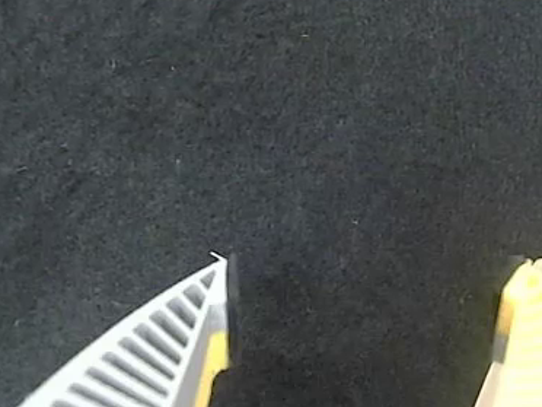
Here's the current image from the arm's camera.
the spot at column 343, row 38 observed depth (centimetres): 19.0
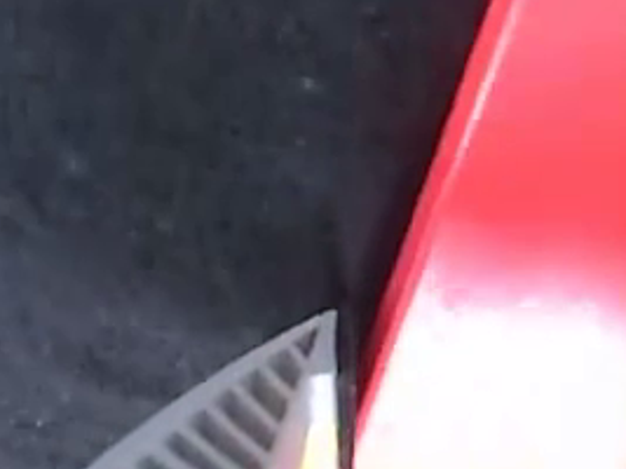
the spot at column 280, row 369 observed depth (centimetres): 11.5
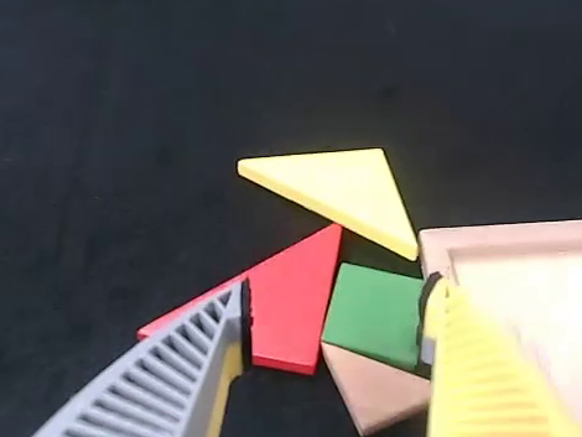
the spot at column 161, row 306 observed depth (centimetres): 22.7
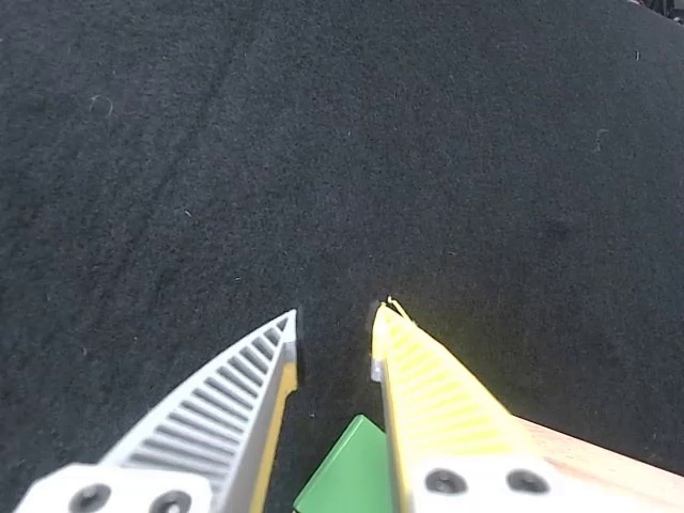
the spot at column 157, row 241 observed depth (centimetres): 17.5
